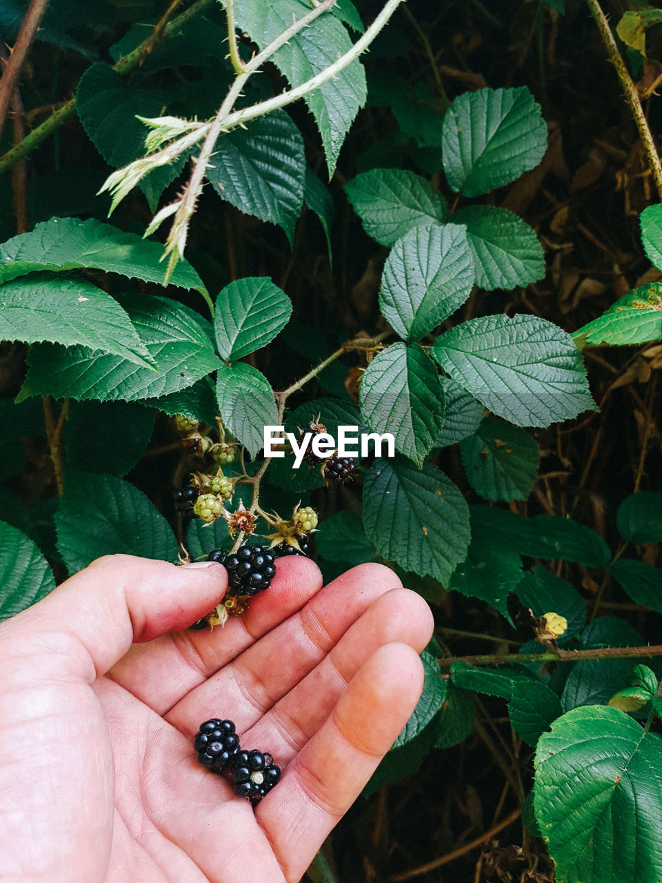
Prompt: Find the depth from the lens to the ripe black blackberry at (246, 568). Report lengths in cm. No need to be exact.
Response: 28 cm

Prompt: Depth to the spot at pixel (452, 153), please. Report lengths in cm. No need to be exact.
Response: 34 cm

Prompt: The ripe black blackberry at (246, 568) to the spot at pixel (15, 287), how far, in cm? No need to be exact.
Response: 11 cm

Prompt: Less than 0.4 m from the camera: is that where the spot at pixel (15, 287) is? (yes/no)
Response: yes

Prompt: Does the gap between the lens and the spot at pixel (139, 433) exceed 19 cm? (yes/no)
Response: yes

